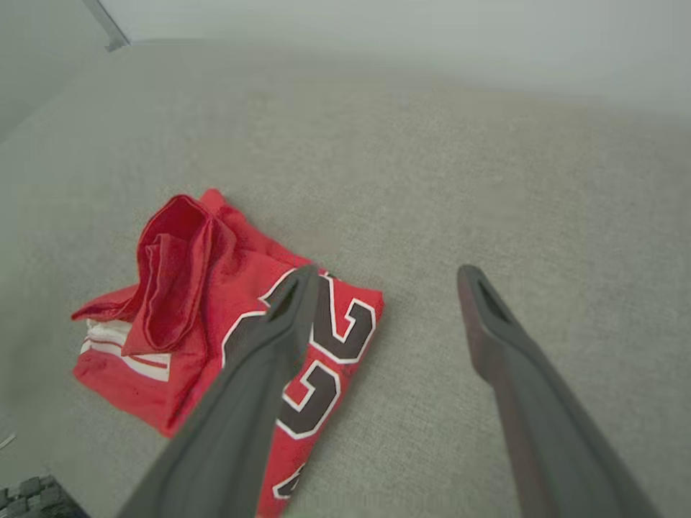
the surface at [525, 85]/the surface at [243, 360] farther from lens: the surface at [525, 85]
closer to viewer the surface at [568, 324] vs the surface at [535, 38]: the surface at [568, 324]
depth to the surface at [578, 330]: 8.6 inches
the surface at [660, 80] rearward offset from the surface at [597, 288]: 5.9 inches
